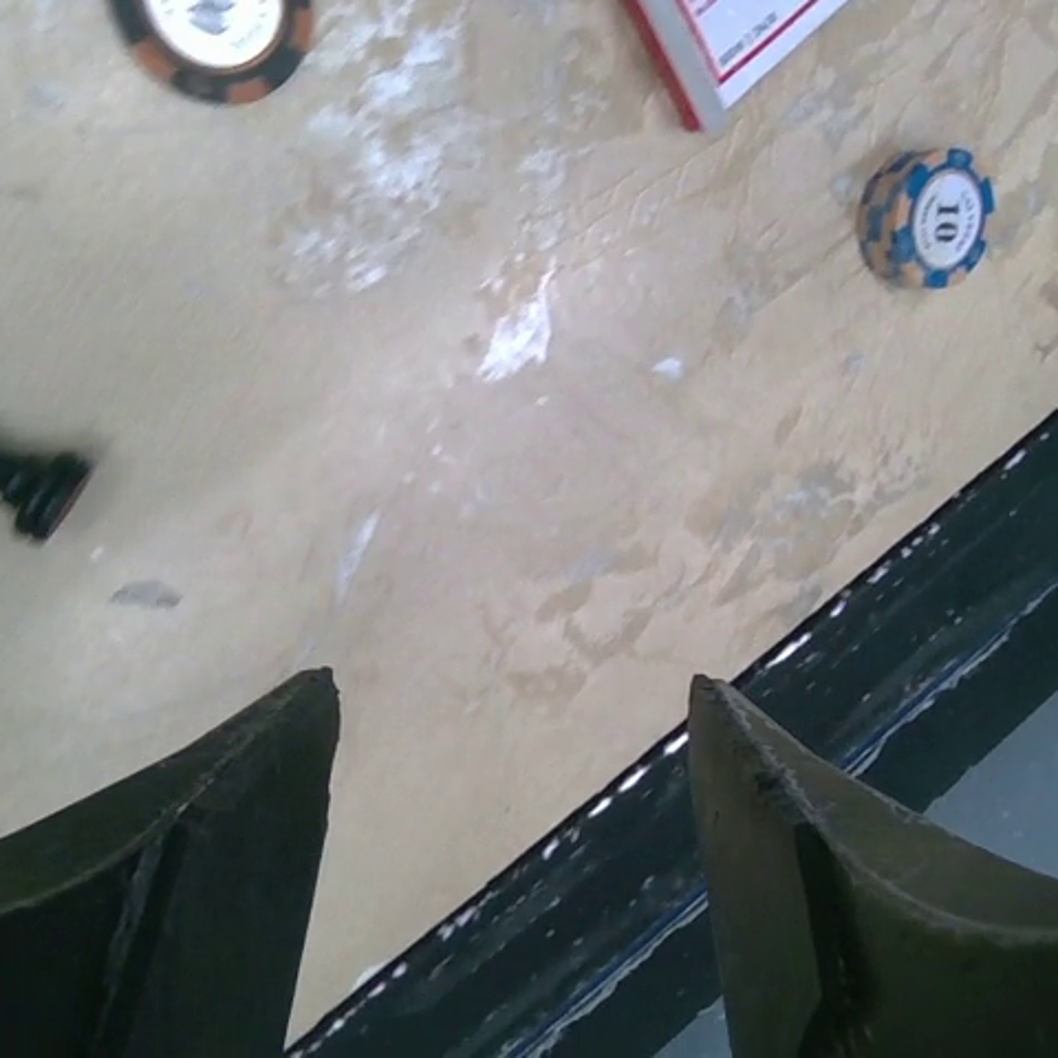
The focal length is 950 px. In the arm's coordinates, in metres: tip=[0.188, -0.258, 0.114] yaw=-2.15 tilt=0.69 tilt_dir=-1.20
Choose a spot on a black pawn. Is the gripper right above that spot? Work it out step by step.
Black pawn: at (38, 483)
Spot straight below the gripper: (344, 521)
Gap right in the image ≈ -0.066 m
Gap up in the image ≈ 0.020 m
Image right, in the arm's axes = (cos(yaw), sin(yaw)) = (cos(-2.15), sin(-2.15)) = (-0.547, -0.837)
Image up, in the arm's axes = (-sin(yaw), cos(yaw)) = (0.837, -0.547)
Move = gap right × image right + gap up × image up = -0.066 × (-0.547, -0.837) + 0.020 × (0.837, -0.547) = (0.053, 0.044) m
Goal = tip + move = (0.188, -0.258) + (0.053, 0.044) = (0.241, -0.214) m
Distance to move = √(0.053² + 0.044²) = 0.069 m
Lined up (within 0.02 m)? 0.069 ≥ 0.02, so no
